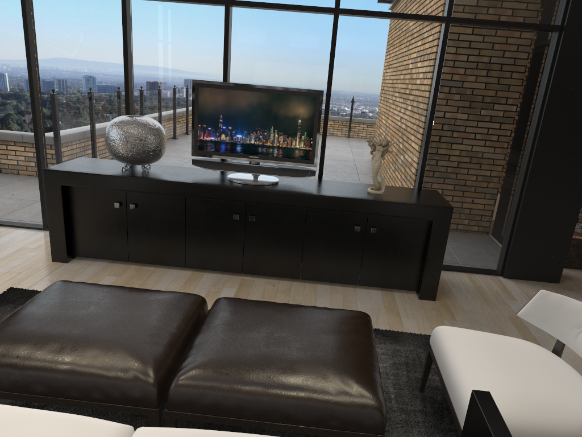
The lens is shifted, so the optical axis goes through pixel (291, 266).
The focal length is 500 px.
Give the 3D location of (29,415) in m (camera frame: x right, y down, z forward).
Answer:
(-0.78, 0.45, 1.50)

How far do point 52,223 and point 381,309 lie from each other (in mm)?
2596

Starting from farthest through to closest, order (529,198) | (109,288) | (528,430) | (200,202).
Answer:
1. (529,198)
2. (200,202)
3. (109,288)
4. (528,430)

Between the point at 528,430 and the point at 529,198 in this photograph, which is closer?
the point at 528,430

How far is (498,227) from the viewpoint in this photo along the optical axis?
4.42 metres

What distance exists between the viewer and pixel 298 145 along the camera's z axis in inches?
151

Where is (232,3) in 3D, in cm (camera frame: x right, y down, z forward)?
(-46, -205, 392)

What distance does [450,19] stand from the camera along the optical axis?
3841mm

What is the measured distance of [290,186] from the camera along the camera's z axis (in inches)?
152

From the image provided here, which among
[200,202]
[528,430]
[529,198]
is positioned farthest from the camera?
[529,198]

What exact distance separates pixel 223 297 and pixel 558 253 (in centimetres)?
324

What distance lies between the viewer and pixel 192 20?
4.03 m

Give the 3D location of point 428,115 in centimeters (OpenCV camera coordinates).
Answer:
(113, -125, 414)

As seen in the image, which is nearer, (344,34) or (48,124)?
(344,34)

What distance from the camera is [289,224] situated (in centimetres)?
383

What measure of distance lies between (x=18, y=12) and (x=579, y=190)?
191 inches

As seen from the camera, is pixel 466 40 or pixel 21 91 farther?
pixel 21 91

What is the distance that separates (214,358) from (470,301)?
102 inches

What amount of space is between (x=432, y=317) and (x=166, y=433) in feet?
8.24

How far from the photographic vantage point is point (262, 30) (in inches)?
158

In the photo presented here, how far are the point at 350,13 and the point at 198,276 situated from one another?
2.36 metres

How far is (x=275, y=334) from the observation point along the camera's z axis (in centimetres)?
216

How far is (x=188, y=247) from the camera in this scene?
3958 millimetres
